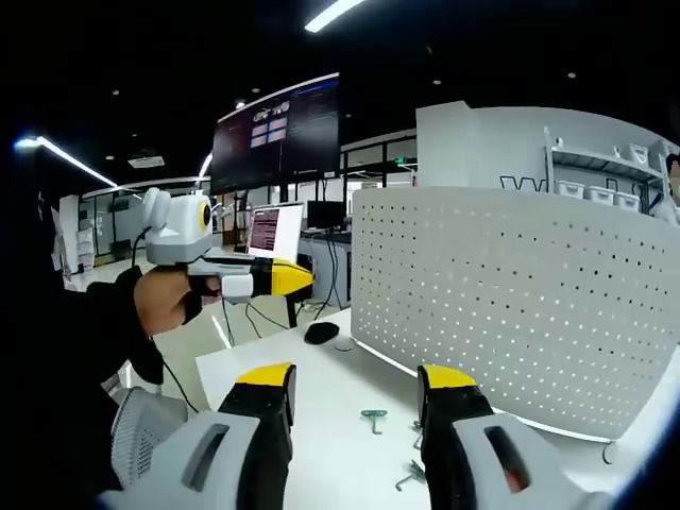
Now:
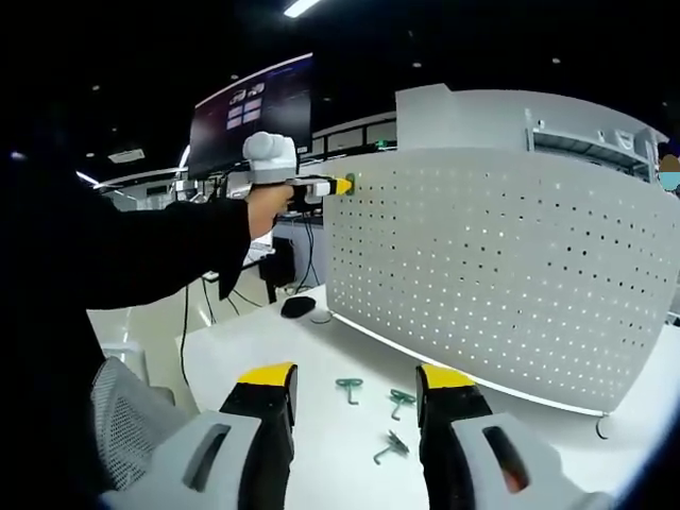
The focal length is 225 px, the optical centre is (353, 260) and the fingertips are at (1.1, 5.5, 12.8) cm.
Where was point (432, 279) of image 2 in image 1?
[447, 313]
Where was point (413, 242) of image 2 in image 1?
[430, 277]
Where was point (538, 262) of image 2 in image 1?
[547, 301]
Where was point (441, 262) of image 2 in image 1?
[455, 298]
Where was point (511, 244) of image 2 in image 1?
[522, 283]
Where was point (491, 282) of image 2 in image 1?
[502, 317]
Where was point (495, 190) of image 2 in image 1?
[506, 228]
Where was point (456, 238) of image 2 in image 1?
[471, 275]
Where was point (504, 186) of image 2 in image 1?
[514, 224]
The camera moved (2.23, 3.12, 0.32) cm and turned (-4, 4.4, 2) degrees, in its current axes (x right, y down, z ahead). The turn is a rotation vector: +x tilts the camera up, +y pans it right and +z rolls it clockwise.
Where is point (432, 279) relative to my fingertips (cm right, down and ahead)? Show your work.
Match in image 1: (447, 313)
Lens distortion: too large to triangulate
Depth ≈ 34.7 cm
Right of the camera ≈ 12.8 cm
Down from the camera ≈ 3.1 cm
From the fingertips = (right, down, depth) - fingertips = (12.8, 3.1, 34.7) - (1.1, 5.5, 12.8) = (11.7, -2.4, 21.9) cm
Between the fingers? no
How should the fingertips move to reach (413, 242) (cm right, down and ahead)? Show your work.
Match in image 1: (430, 277)
Lens distortion: too large to triangulate
Depth ≈ 35.8 cm
Right of the camera ≈ 9.8 cm
Down from the camera ≈ -2.9 cm
From the fingertips = (right, down, depth) - fingertips = (9.8, -2.9, 35.8) - (1.1, 5.5, 12.8) = (8.7, -8.4, 23.0) cm
Between the fingers? no
